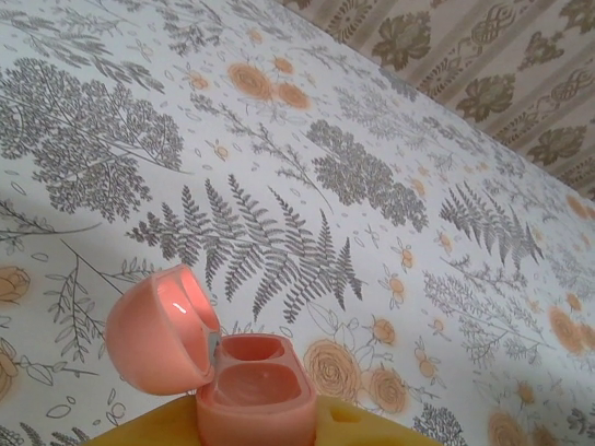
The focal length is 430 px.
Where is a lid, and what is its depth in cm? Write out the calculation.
Position in the image: (163, 327)
Edge pixels: (137, 284), (190, 389)
Size in the image = √((190 − 137)² + (389 − 284)²) = 118 px
True size ≈ 2.0 cm
Depth = focal length × true size / size in the image = 430 × 2.0 / 118 = 7.3 cm
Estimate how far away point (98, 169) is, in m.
0.24
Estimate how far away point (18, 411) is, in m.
0.17
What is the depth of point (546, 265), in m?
0.44
